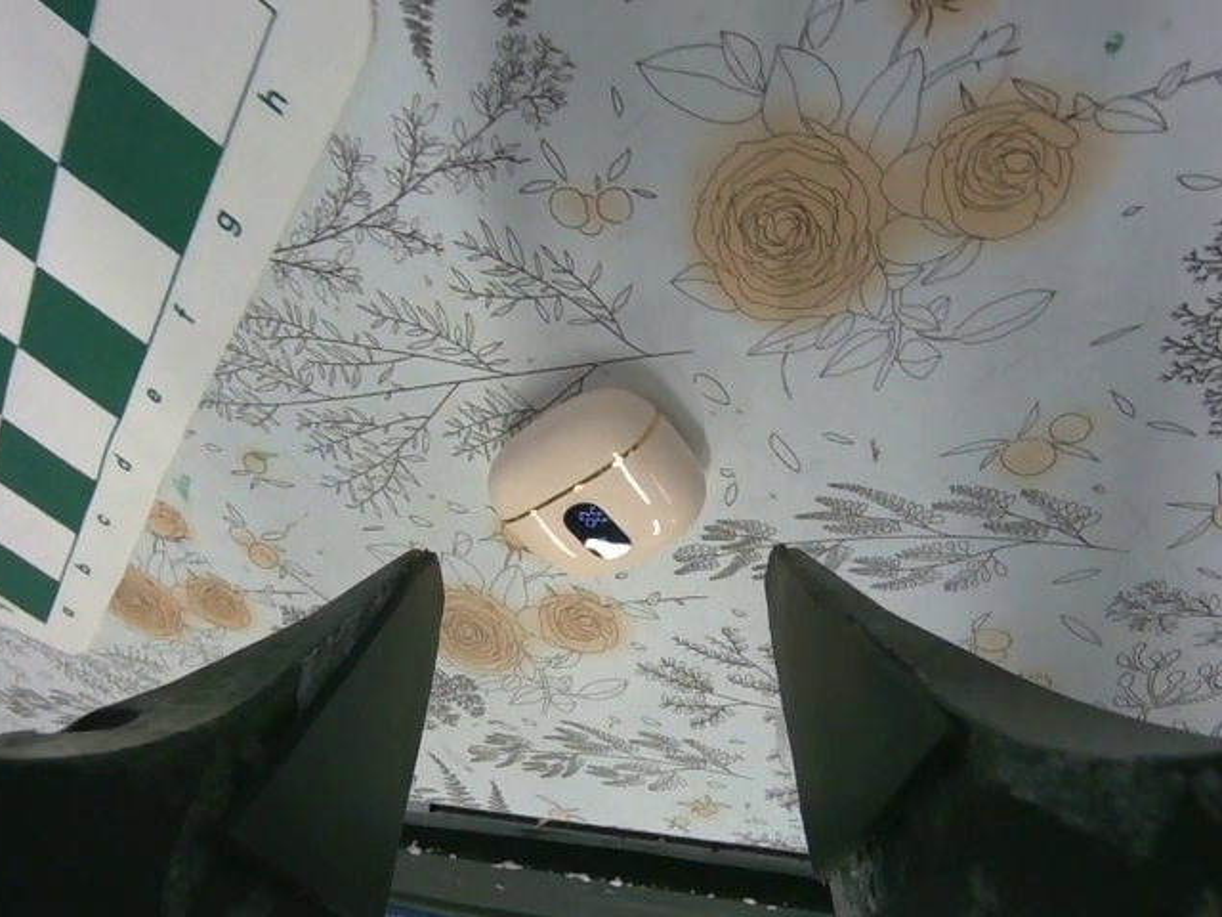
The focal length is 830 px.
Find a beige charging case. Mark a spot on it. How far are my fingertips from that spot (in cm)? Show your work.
Where the fingertips would meet: pixel (600, 569), depth ≈ 14.9 cm
Beige charging case: pixel (594, 486), depth ≈ 19.8 cm
Forward = object depth - fingertip depth = 19.8 - 14.9 = 4.9 cm
Right of the fingertips ≈ -0.2 cm
Down from the fingertips ≈ -1.4 cm
Straight-line distance = √(forward² + right² + down²) = √(4.9² + (-0.2)² + (-1.4)²) = 5.1 cm
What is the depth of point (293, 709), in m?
0.08
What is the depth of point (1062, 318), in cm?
17.0
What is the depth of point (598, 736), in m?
0.30
